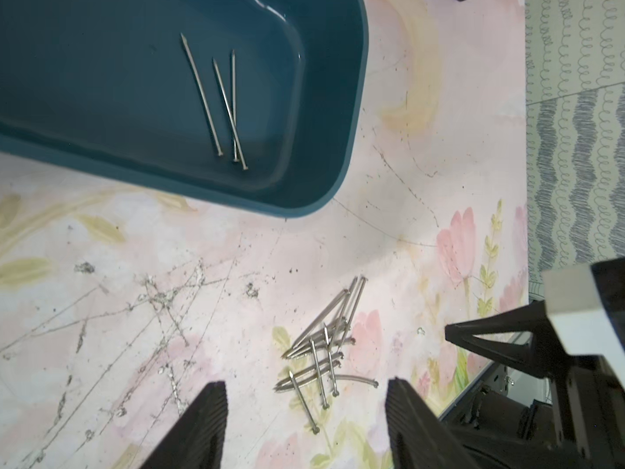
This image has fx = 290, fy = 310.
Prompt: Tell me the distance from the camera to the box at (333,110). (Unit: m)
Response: 0.215 m

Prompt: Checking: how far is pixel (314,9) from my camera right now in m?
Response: 0.215 m

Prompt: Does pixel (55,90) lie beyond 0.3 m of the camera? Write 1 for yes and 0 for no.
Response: 0

